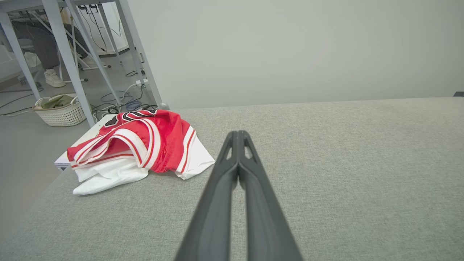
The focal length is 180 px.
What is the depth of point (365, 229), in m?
0.20
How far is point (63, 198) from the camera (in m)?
0.28
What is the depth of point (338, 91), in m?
0.64
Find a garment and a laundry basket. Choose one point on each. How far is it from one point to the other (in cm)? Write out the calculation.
Garment: at (141, 152), depth: about 27.8 cm
Laundry basket: at (59, 109), depth: about 104.5 cm
Difference in the image plane: about 91.6 cm
Depth difference = 104.5 - 27.8 = 76.7 cm
Distance = sqrt(difference in the image plane^2 + depth difference^2) = sqrt(91.6^2 + 76.7^2) = 119.5 cm
